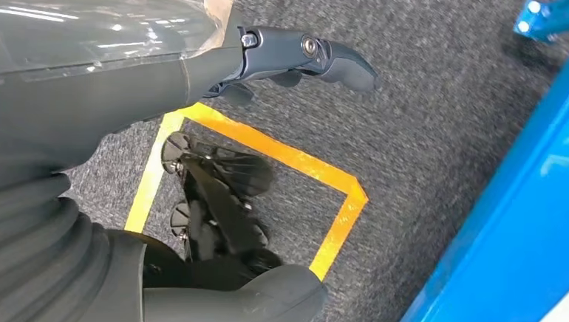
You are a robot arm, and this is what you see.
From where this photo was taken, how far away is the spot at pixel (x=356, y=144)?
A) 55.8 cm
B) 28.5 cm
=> B
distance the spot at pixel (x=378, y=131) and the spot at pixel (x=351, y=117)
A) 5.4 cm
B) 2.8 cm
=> B
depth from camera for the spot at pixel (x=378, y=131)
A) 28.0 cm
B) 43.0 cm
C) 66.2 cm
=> A
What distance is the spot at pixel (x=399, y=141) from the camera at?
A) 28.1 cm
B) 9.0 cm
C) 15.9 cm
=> A
